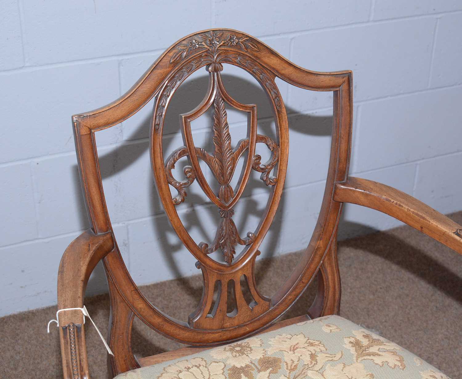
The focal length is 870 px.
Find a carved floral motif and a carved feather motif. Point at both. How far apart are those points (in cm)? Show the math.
Carved floral motif: at (212, 44), depth: about 148.7 cm
Carved feather motif: at (221, 141), depth: about 152.2 cm
Gap across the image: about 16.5 cm
Depth gap = 152.2 - 148.7 = 3.5 cm
Straight-line distance = sqrt(gap across the image^2 + depth gap^2) = sqrt(16.5^2 + 3.5^2) = 16.9 cm
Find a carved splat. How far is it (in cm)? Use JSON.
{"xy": [222, 163], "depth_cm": 153.5}
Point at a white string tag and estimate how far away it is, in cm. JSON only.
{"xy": [85, 314], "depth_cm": 132.1}
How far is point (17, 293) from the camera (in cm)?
230.1
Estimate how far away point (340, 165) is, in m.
1.626
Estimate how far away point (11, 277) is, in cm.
226.7
